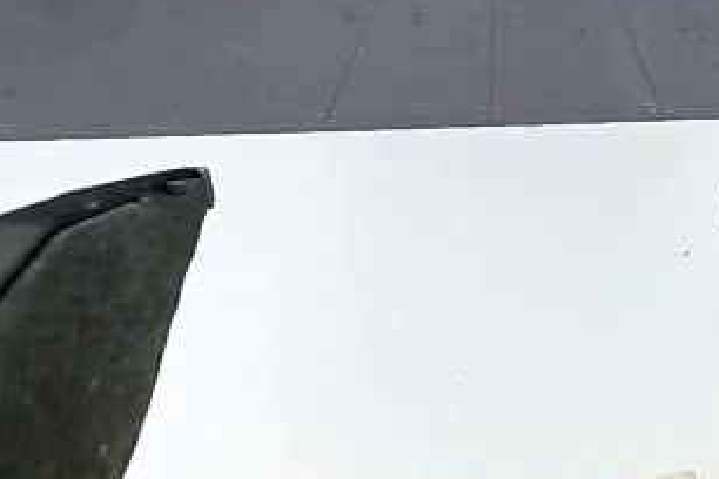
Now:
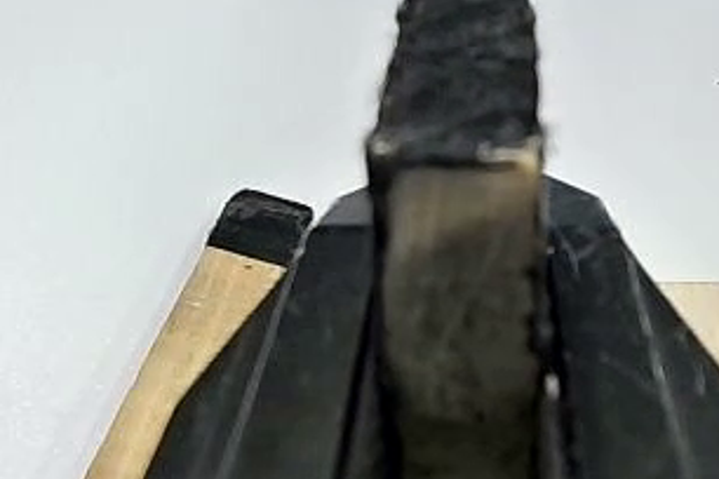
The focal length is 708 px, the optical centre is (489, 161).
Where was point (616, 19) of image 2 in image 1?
[585, 221]
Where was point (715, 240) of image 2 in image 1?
[687, 420]
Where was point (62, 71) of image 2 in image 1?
[152, 418]
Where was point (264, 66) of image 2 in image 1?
[297, 365]
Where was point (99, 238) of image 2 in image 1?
out of view
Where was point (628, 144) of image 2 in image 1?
[602, 344]
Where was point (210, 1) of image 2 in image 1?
[253, 319]
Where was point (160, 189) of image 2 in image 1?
out of view
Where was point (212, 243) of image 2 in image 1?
out of view
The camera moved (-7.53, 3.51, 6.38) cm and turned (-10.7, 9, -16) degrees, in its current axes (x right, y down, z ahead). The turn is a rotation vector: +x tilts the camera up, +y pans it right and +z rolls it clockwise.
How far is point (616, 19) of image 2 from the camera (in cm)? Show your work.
In image 1: (585, 221)
Lens distortion: small
Corrected for the turn = (585, 221) rotated by (10.7, -9, 16) degrees = (473, 98)
Disparity in x = 473 − 616 = -143 px
Pixels from centre = 473 − 489 = -16 px
Depth = (focal length × move right − pixels from centre × move ahead) / disparity = (708 × (-7.53) − (-16) × 6.38) / (-143) = (-5331.24 − (-102.08)) / (-143) = -5229.16 / (-143) = 36.6 cm
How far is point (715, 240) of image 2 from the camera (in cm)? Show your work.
In image 1: (687, 420)
Lens distortion: small
Corrected for the turn = (687, 420) rotated by (10.7, -9, 16) degrees = (510, 301)
Disparity in x = 510 − 715 = -205 px
Pixels from centre = 510 − 489 = 21 px
Depth = (focal length × move right − pixels from centre × move ahead) / disparity = (708 × (-7.53) − 21 × 6.38) / (-205) = (-5331.24 − 133.98) / (-205) = -5465.22 / (-205) = 26.7 cm
